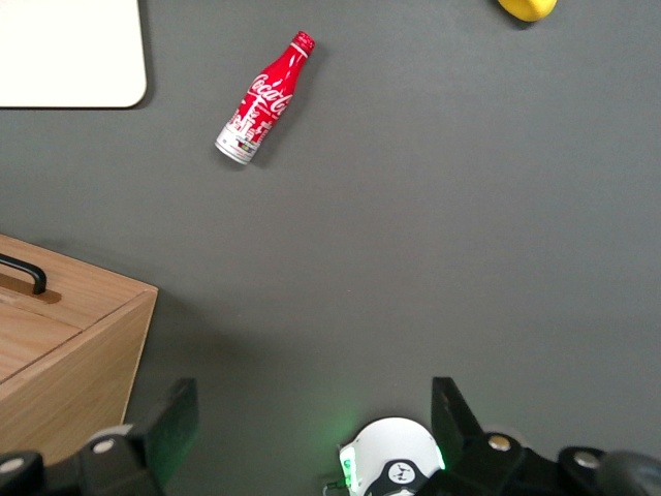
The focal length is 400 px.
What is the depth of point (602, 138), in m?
0.573
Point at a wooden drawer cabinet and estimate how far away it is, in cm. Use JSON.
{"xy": [52, 331], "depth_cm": 43.9}
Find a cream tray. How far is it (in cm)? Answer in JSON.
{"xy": [67, 53], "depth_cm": 54.4}
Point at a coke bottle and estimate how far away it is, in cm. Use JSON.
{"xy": [263, 98], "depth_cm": 51.2}
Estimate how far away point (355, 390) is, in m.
0.663
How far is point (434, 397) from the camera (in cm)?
13.8
